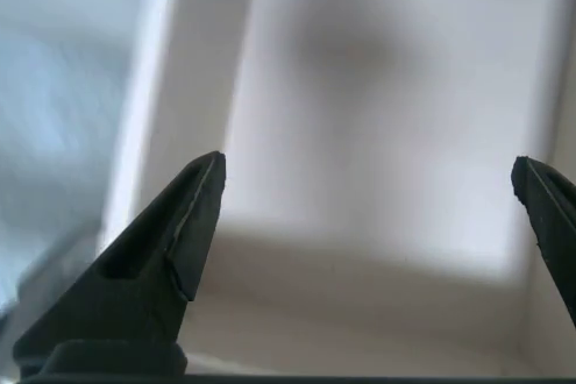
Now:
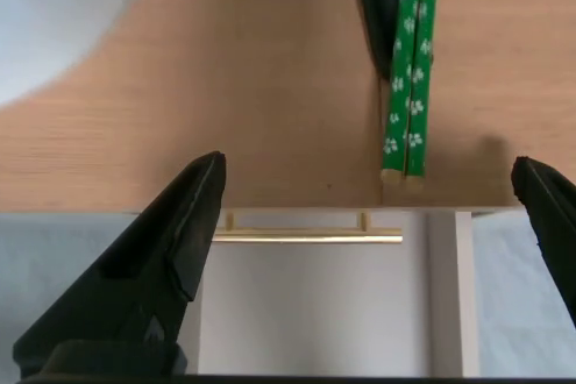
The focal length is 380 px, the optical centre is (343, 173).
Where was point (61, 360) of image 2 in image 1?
on the gripper
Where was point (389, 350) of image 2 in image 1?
[468, 221]
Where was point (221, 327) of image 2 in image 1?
[250, 152]
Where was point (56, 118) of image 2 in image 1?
out of view
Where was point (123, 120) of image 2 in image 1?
out of view
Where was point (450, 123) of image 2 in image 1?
out of view
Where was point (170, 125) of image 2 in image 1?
out of view
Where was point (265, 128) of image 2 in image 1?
out of view
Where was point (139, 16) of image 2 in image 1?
out of view
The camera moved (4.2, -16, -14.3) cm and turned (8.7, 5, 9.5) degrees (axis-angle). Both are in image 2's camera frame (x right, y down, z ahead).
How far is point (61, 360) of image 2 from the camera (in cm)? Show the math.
In image 1: it moves with the camera, so can't triangulate
Depth: about 5.8 cm
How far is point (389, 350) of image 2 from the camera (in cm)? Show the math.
In image 1: (468, 221)
Lens distortion: small
Corrected for the turn = (468, 221) rotated by (-8.7, -5, -9.5) degrees = (446, 260)
Disparity in y = 260 - 350 = -90 px
Pixels from centre = 260 - 173 = 87 px
Depth = (focal length * move down - pixels from centre * move ahead) / disparity = (380 * (-16) - 87 * (-14.3)) / (-90) = (-6080 - (-1244.1)) / (-90) = -4835.9 / (-90) = 53.7 cm
